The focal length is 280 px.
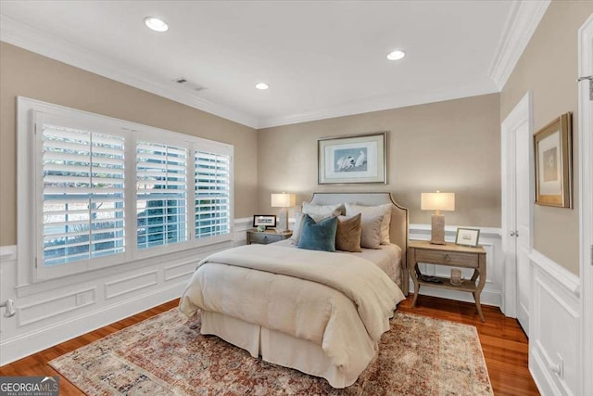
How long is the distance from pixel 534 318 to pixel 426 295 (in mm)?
1726

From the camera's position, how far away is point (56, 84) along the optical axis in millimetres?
2521

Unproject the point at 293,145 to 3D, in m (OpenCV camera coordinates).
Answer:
(-0.06, -0.90, 4.70)

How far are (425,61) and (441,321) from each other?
2.71 m

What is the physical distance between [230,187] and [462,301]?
358cm

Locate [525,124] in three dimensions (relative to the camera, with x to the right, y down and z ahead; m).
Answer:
(2.13, -0.68, 2.58)

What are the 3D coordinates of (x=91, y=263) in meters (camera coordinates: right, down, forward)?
(-2.00, 0.64, 2.70)

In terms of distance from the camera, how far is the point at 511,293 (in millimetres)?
2982

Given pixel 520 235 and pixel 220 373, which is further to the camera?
pixel 520 235

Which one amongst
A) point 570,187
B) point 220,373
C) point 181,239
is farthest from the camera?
point 181,239

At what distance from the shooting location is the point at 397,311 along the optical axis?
125 inches

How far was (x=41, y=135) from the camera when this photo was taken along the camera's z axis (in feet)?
7.82

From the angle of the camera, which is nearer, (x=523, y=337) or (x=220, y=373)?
(x=220, y=373)

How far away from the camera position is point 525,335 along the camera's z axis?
2.59 m

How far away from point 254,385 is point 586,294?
1.96m

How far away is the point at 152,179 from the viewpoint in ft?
10.6

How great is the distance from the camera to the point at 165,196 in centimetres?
341

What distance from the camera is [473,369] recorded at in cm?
209

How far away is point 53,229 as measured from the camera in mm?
2441

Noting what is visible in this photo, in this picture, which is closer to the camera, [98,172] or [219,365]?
[219,365]

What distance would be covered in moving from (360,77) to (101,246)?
334 cm

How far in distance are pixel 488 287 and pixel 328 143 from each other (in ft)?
9.33

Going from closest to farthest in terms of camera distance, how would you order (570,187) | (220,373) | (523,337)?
(570,187)
(220,373)
(523,337)
